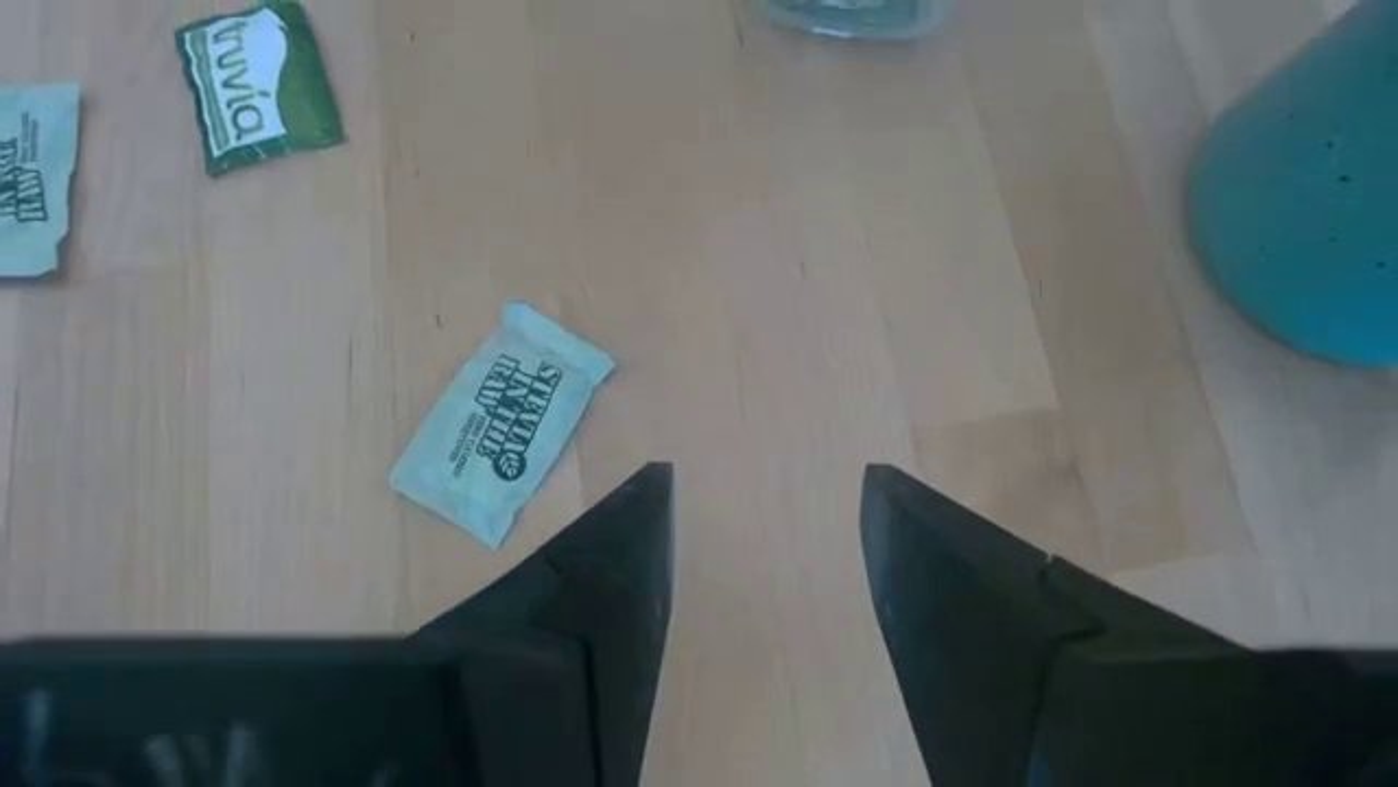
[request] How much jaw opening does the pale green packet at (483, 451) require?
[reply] ~0.034m
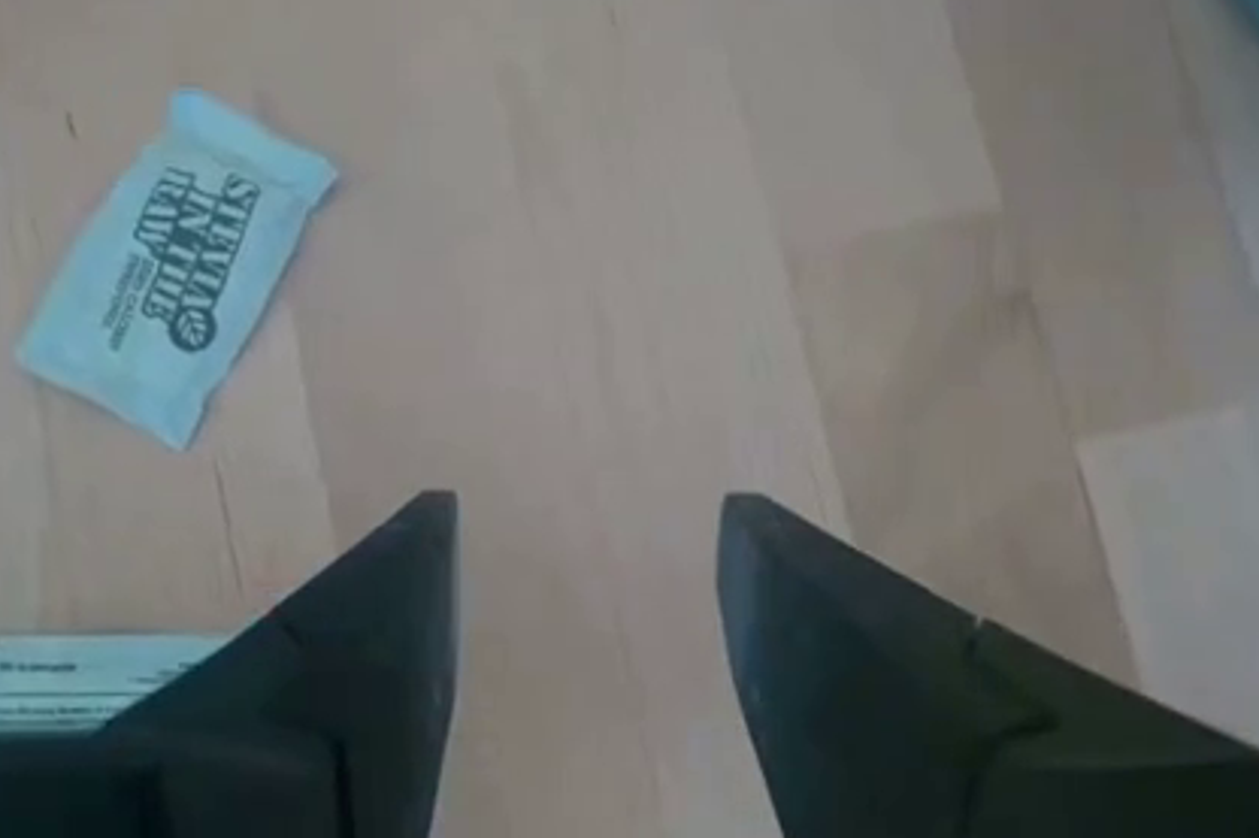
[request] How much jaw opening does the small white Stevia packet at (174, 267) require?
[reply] ~0.034m
